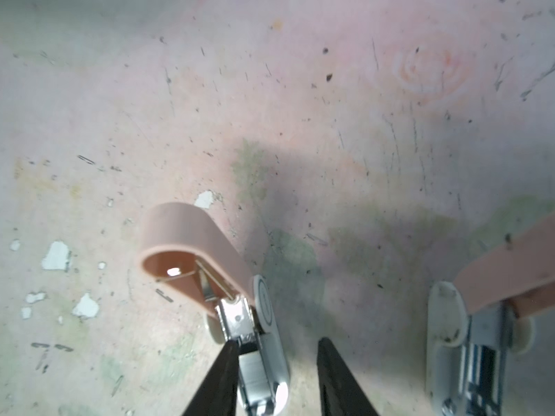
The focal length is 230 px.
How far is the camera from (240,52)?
14.4 centimetres

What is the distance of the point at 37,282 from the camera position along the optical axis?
0.143 m

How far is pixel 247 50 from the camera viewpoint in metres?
0.144

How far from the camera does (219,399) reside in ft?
0.205

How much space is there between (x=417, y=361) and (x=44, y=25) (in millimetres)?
299

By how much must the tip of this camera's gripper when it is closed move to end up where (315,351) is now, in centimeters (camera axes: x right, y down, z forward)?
(2.2, 1.7, 3.0)

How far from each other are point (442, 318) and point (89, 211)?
201 millimetres

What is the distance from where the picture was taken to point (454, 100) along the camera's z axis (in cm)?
12.8

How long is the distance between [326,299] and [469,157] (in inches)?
4.02

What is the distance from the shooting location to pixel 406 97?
0.430 ft

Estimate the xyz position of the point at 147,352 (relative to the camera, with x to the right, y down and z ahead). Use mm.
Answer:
(-75, 78, 131)

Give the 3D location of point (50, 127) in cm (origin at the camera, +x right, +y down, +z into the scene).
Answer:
(-14.8, -4.9, 15.3)

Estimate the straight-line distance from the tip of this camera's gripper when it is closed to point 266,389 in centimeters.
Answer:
2.0

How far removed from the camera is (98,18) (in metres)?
0.157

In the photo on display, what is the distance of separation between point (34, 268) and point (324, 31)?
0.223 m

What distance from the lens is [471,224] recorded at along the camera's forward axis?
0.397 ft

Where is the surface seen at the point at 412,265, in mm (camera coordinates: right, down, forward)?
(70, 28, 122)

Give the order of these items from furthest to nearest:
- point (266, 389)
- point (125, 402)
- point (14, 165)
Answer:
point (14, 165), point (125, 402), point (266, 389)

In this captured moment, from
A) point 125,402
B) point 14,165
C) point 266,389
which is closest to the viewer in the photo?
point 266,389

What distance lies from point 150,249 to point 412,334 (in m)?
0.128

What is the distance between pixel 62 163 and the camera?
0.149 m

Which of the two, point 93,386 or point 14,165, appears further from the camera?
point 14,165

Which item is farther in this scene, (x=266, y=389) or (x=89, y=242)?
(x=89, y=242)

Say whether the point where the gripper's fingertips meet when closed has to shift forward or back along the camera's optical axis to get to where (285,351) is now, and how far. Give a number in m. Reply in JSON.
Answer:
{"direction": "forward", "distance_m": 0.031}

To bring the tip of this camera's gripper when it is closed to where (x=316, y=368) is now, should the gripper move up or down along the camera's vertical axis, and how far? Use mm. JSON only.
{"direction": "down", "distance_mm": 25}

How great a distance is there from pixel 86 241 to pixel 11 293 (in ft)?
0.194

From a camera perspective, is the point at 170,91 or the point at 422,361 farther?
the point at 170,91
